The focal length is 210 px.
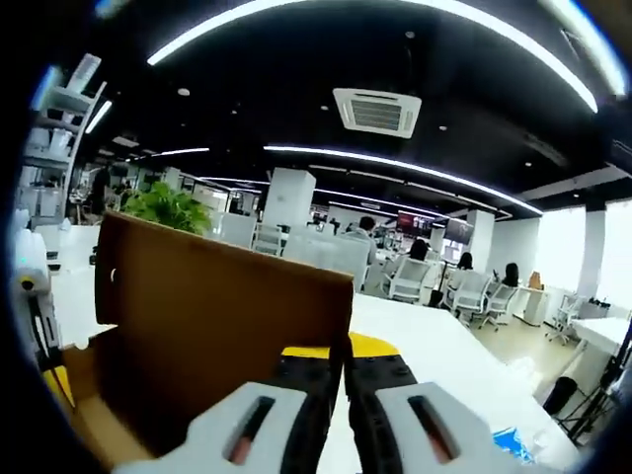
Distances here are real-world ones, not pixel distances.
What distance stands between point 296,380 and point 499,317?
4316 mm

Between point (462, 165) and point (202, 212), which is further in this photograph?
point (462, 165)

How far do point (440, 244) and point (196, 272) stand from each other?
12.234ft

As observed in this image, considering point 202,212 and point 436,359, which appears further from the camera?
point 202,212

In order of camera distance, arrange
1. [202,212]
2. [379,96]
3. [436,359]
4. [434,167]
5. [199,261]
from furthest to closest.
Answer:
[434,167] > [379,96] > [202,212] > [436,359] > [199,261]

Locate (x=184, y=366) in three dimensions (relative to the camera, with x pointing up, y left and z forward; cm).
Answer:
(-11.6, 13.6, 12.7)

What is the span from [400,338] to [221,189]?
5265 mm

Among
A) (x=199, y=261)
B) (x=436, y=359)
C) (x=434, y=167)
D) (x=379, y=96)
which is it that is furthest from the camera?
(x=434, y=167)

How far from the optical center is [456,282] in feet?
8.377

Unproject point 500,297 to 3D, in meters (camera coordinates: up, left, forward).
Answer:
(-0.898, -2.616, 2.376)

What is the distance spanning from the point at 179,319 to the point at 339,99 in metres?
2.480

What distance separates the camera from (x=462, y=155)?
2.799m

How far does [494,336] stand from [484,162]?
2.880m

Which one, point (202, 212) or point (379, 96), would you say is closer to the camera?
point (202, 212)

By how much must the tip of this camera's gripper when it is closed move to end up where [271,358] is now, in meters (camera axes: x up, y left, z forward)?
(-0.021, 0.051, -0.014)

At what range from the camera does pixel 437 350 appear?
49.4 centimetres

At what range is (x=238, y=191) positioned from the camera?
460.5 centimetres

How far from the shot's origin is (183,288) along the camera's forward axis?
0.410 ft

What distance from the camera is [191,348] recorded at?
125mm

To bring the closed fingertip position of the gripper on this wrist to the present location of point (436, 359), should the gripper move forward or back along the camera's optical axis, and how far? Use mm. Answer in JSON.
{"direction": "forward", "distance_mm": 309}

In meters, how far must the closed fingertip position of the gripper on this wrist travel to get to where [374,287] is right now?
2.974

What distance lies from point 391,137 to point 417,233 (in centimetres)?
162.3

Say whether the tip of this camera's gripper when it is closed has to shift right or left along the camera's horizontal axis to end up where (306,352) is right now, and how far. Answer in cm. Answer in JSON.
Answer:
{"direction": "left", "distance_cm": 2.4}

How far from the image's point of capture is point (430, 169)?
364.6cm

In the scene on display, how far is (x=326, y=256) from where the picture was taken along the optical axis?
109.7cm

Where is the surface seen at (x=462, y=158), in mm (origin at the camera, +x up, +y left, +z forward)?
(1416, -2249, 2889)

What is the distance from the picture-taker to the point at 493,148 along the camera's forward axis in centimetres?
225.0
